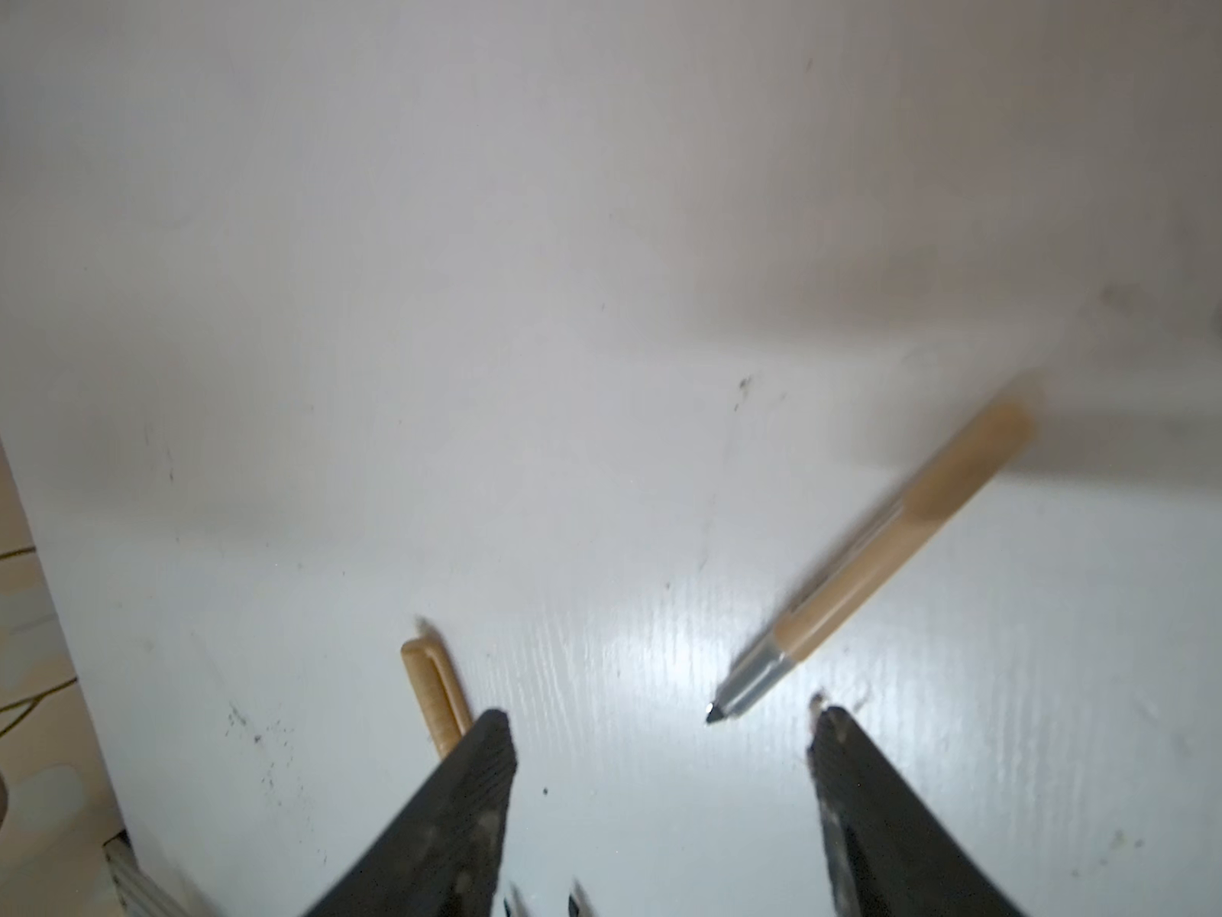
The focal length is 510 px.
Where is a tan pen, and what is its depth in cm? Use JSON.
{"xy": [993, 437], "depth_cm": 11.6}
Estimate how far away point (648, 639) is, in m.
0.175
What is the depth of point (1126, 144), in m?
0.099
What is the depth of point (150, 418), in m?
0.311
